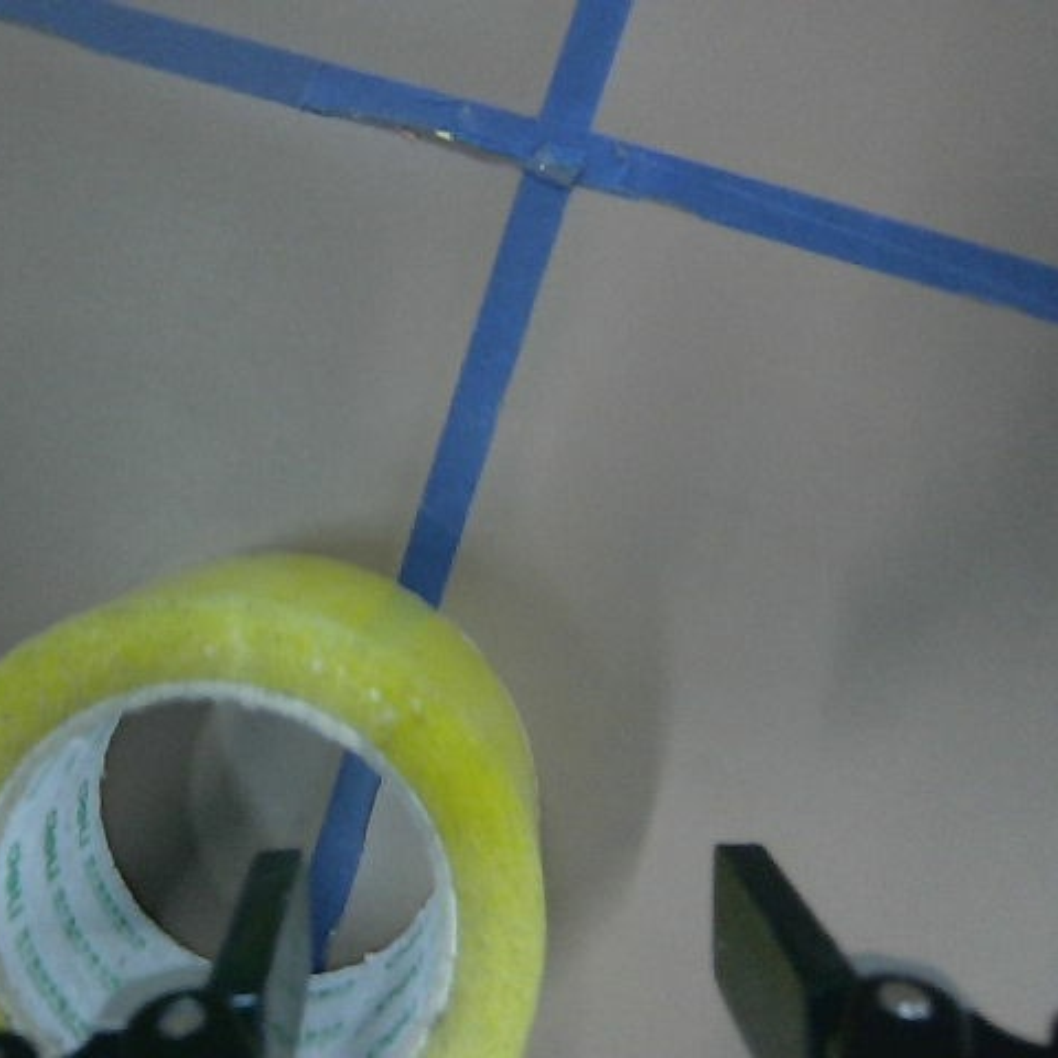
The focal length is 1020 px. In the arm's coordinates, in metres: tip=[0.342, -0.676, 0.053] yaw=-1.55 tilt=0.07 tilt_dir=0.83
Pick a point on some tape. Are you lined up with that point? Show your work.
Tape: at (23, 931)
Where the gripper would land: (507, 885)
Offset right in the image ~ -0.088 m
Offset up in the image ~ -0.013 m
Image right, in the arm's axes = (cos(yaw), sin(yaw)) = (cos(-1.55), sin(-1.55)) = (0.021, -1.000)
Image up, in the arm's axes = (-sin(yaw), cos(yaw)) = (1.000, 0.021)
Move = offset right * image right + offset up * image up = -0.088 * (0.021, -1.000) + (-0.013) * (1.000, 0.021) = (-0.015, 0.088) m
New position = tip + move = (0.342, -0.676) + (-0.015, 0.088) = (0.327, -0.588) m
Length of the move = sqrt((-0.015)**2 + 0.088**2) = 0.089 m
Lined up (within 0.02 m)? 0.089 >= 0.02, so no
